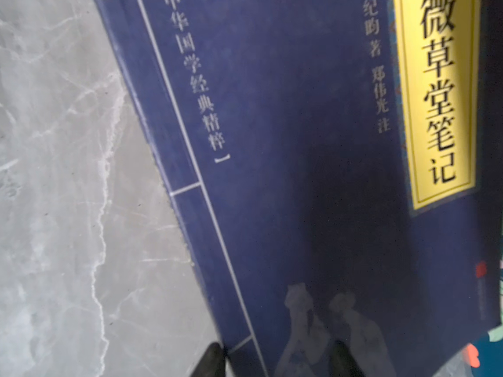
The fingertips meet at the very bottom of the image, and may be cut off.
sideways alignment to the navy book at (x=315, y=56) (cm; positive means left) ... -1.4
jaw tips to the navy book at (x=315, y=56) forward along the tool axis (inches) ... 1.5
